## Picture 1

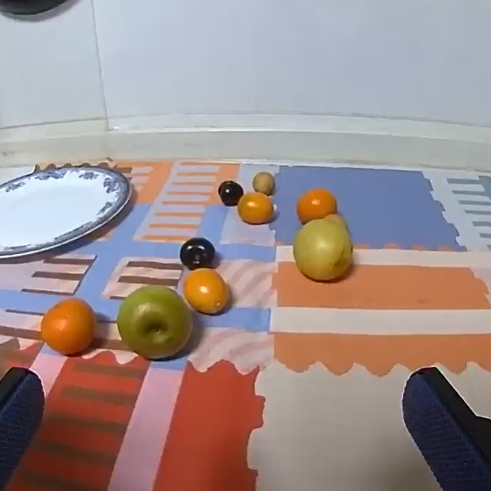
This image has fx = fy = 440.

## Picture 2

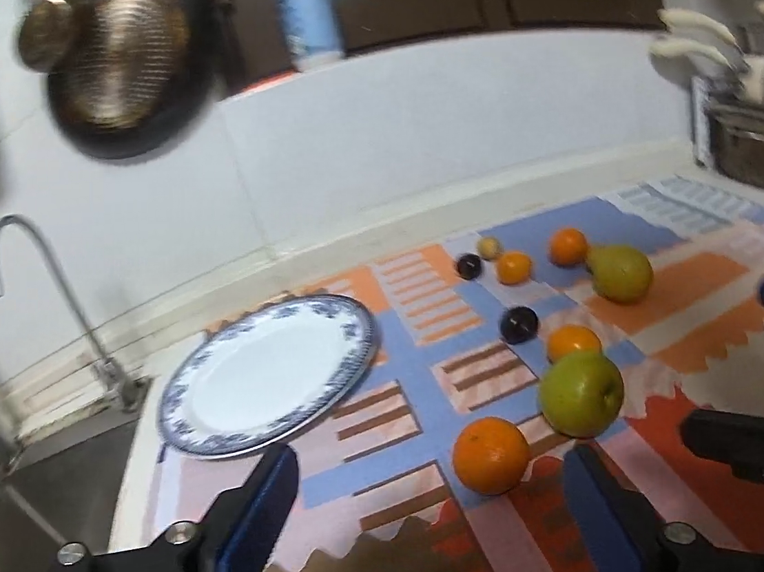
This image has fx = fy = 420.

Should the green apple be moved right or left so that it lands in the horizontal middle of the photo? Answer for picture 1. right
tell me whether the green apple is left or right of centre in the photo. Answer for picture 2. right
